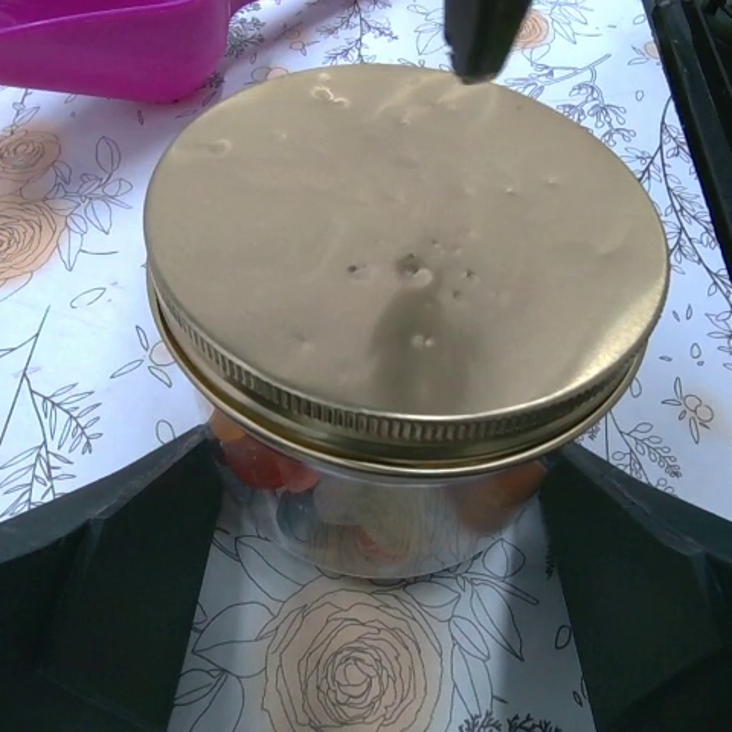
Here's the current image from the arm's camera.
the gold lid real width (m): 0.074
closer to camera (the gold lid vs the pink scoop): gold lid
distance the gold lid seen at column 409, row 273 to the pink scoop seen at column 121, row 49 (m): 0.160
